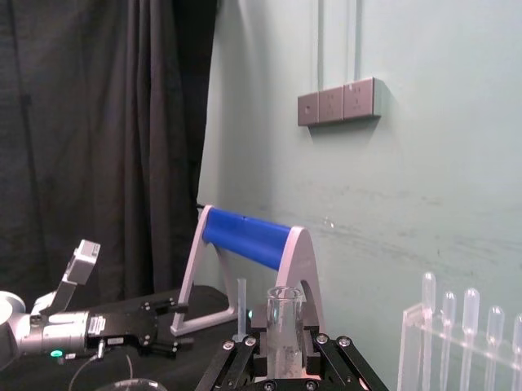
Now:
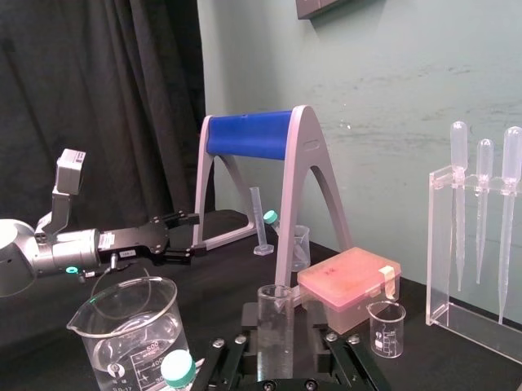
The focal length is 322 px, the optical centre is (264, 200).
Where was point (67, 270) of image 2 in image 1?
[51, 353]
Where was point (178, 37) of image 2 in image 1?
[186, 115]
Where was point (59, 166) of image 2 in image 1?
[76, 258]
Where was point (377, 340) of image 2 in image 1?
out of view
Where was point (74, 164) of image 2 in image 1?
[90, 258]
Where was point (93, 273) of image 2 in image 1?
[74, 355]
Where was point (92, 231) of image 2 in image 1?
[85, 315]
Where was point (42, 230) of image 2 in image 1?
[38, 313]
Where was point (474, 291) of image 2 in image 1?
out of view
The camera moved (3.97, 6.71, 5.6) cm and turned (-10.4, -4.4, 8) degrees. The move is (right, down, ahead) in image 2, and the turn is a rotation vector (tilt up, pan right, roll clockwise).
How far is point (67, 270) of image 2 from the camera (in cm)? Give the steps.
In image 1: (51, 353)
Lens distortion: small
With the camera's turn undone = (51, 353) rotated by (10.4, 4.4, -8) degrees = (115, 305)
Shift in x = 115 − 67 = 48 px
Pixels from centre = 115 − 264 = -149 px
Depth = (focal length × move right − pixels from centre × move ahead) / shift = (322 × 3.97 − (-149) × 5.6) / 48 = (1278.34 − (-834.4)) / 48 = 2112.74 / 48 = 44.0 cm
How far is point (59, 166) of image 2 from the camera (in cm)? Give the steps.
In image 1: (76, 258)
Lens distortion: small
With the camera's turn undone = (76, 258) rotated by (10.4, 4.4, -8) degrees = (117, 220)
Shift in x = 117 − 59 = 58 px
Pixels from centre = 117 − 264 = -147 px
Depth = (focal length × move right − pixels from centre × move ahead) / shift = (322 × 3.97 − (-147) × 5.6) / 58 = (1278.34 − (-823.2)) / 58 = 2101.54 / 58 = 36.2 cm
